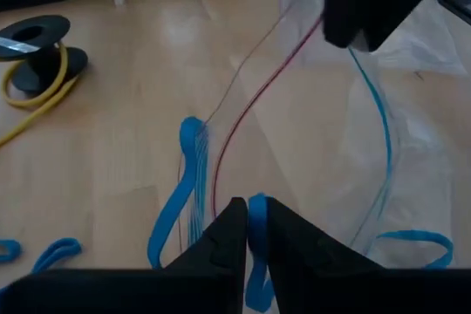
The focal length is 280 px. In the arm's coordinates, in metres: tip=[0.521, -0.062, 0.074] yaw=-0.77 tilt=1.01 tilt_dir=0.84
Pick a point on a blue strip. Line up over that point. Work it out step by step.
Blue strip: pixel (191, 126)
Where the gripper would land: (256, 263)
Offset right in the picture ≈ -0.045 m
Offset up in the picture ≈ 0.104 m
Picture right, in the arm's axes = (cos(yaw), sin(yaw)) = (cos(-0.77), sin(-0.77)) = (0.718, -0.696)
Picture up, in the arm's axes = (-sin(yaw), cos(yaw)) = (0.696, 0.718)
Move = offset right × picture right + offset up × picture up = -0.045 × (0.718, -0.696) + 0.104 × (0.696, 0.718) = (0.040, 0.106) m
New position = tip + move = (0.521, -0.062) + (0.040, 0.106) = (0.561, 0.044) m
Length of the move = √(0.040² + 0.106²) = 0.113 m
Already lined up (within 0.02 m)? 0.113 ≥ 0.02, so no
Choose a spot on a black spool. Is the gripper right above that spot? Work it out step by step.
Black spool: pixel (24, 42)
Where the gripper would land: (256, 263)
Offset right in the picture ≈ -0.176 m
Offset up in the picture ≈ 0.159 m
Picture right, in the arm's axes = (cos(yaw), sin(yaw)) = (cos(-0.77), sin(-0.77)) = (0.718, -0.696)
Picture up, in the arm's axes = (-sin(yaw), cos(yaw)) = (0.696, 0.718)
Move = offset right × picture right + offset up × picture up = -0.176 × (0.718, -0.696) + 0.159 × (0.696, 0.718) = (-0.016, 0.237) m
New position = tip + move = (0.521, -0.062) + (-0.016, 0.237) = (0.505, 0.175) m
Length of the move = √((-0.016)² + 0.237²) = 0.238 m
Lined up (within 0.02 m)? 0.238 ≥ 0.02, so no
